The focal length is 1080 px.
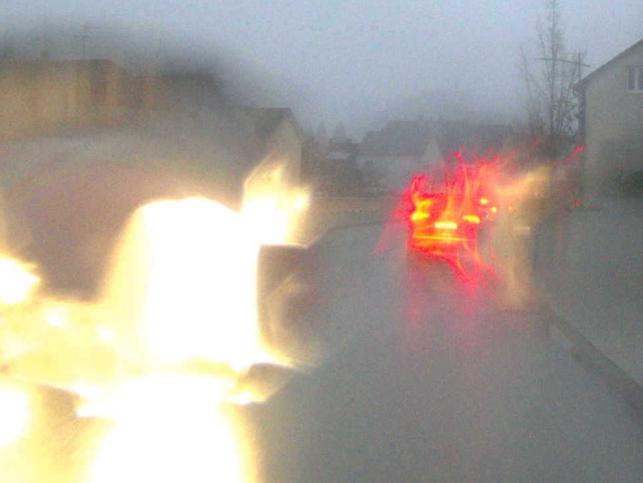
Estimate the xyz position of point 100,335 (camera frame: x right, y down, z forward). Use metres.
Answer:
(-2.07, 0.83, 10.41)

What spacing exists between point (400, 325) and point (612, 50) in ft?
145

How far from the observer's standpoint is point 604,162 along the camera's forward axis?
53510 mm

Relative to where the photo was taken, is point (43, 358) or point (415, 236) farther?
point (415, 236)

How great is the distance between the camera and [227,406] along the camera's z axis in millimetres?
7755

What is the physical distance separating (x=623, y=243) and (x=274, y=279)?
848 inches

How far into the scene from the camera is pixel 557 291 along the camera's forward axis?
57.4ft

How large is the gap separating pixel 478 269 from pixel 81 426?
18.3 meters

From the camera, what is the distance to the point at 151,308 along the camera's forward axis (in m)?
10.5

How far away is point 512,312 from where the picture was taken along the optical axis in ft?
46.1

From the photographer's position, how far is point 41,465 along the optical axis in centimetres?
622

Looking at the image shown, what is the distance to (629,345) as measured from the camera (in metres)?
10.9

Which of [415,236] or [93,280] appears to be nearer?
[93,280]

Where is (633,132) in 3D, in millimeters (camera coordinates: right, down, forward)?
(15617, -5143, 52831)

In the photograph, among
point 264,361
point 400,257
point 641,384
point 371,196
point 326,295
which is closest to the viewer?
point 641,384

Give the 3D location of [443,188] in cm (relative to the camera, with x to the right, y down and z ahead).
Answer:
(284, -117, 2495)

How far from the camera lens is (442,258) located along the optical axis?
24.7 m

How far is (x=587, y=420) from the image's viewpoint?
744 cm

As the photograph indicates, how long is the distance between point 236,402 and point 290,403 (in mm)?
382

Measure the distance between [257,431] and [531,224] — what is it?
28.1m

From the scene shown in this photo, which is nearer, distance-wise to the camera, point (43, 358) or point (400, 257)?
point (43, 358)

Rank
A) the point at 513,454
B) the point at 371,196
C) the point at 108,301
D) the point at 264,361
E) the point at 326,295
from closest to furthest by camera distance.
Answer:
the point at 513,454
the point at 264,361
the point at 108,301
the point at 326,295
the point at 371,196

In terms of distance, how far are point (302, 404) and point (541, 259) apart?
1751 cm
